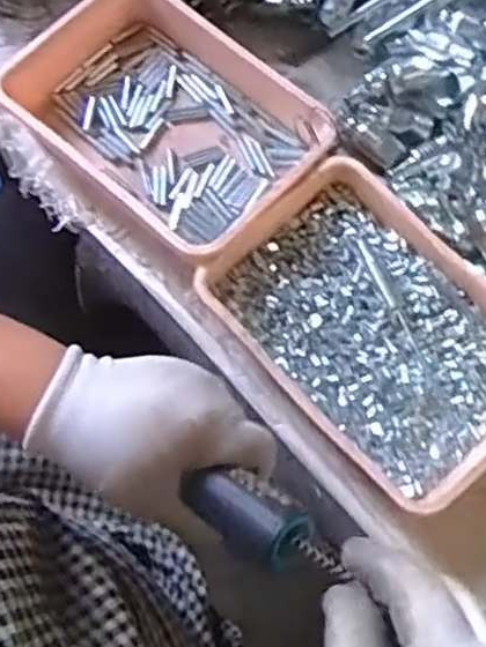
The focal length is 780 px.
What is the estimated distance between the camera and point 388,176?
537 mm

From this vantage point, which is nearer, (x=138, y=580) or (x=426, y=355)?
(x=426, y=355)

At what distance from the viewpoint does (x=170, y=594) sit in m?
0.582

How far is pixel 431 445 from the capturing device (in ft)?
1.532

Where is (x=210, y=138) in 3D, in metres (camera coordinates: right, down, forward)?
(-0.023, -0.131, 0.550)

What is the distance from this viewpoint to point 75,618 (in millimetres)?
406

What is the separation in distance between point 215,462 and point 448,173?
243mm

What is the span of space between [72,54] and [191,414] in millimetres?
300

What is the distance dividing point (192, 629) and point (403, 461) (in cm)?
22.2

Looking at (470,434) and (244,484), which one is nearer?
(244,484)

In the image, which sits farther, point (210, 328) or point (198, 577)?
point (198, 577)

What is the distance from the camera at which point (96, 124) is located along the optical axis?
0.550 metres

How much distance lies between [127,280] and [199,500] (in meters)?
0.177

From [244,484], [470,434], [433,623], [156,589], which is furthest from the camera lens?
[156,589]

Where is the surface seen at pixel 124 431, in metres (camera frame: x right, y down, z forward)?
(-0.059, 0.053, 0.394)

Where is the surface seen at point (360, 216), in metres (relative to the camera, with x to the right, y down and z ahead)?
(0.078, -0.071, 0.514)

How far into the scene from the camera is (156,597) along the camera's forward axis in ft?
1.839

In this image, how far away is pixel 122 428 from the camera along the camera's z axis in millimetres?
394

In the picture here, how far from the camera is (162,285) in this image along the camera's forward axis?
1.680 feet

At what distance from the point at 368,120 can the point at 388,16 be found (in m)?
0.086

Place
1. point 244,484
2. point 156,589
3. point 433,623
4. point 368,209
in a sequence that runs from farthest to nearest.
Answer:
point 156,589 → point 368,209 → point 244,484 → point 433,623

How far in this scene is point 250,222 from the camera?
19.09 inches

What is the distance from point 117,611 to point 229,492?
9.5cm
